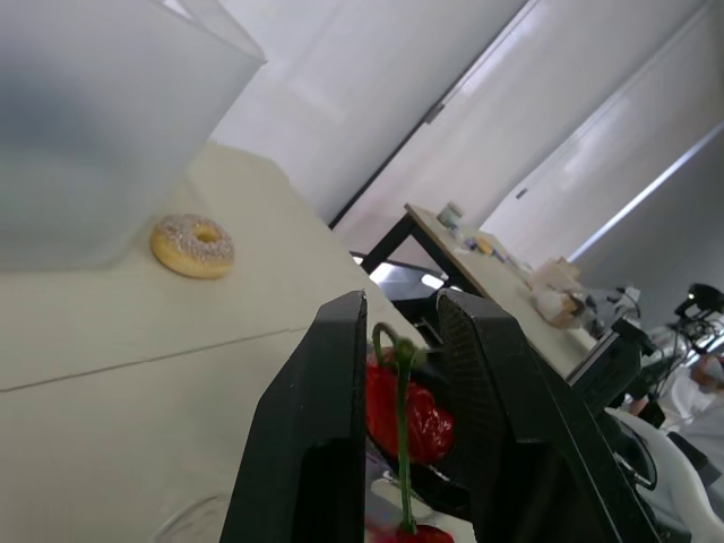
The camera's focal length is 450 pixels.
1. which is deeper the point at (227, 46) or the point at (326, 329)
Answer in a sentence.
The point at (227, 46), it's more distant.
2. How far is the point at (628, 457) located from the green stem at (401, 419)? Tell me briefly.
About 0.154 meters, straight-line.
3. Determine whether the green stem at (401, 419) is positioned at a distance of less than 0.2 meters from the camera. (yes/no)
Yes.
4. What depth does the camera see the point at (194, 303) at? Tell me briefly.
Around 0.427 meters.
